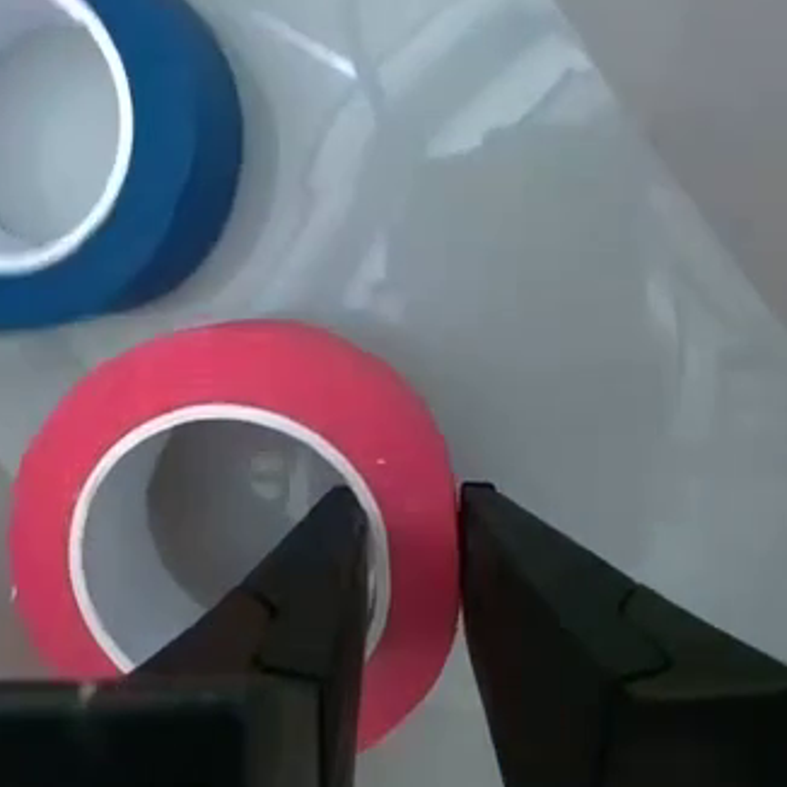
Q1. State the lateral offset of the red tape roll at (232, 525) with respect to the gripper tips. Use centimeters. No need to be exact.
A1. 3 centimeters left

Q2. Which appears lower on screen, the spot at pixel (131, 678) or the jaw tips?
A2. the spot at pixel (131, 678)

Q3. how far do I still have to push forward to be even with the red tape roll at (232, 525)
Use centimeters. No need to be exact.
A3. 2 centimeters

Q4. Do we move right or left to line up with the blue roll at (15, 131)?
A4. left

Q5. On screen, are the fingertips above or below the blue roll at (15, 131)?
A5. below

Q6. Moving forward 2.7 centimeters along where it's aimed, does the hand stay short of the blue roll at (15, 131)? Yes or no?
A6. yes

